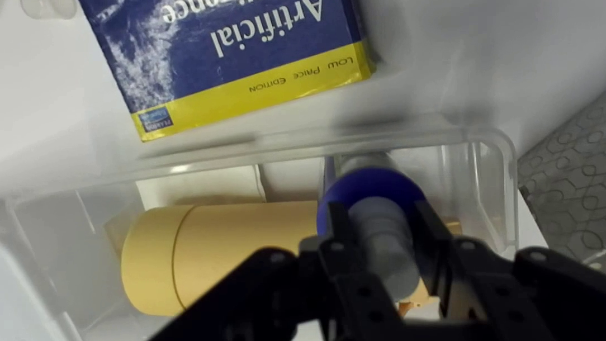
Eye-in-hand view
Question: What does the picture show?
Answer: A black gripper holds a grey and dark blue object over a clear plastic bin containing a yellow cylinder, with a blue and yellow book lying beside the bin on a white surface.

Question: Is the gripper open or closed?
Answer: Closed around an object

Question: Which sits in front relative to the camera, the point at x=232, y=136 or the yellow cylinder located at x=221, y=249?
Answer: the yellow cylinder located at x=221, y=249

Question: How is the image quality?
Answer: The image is a bit soft and grainy, with the gripper dark against a bright white surface.

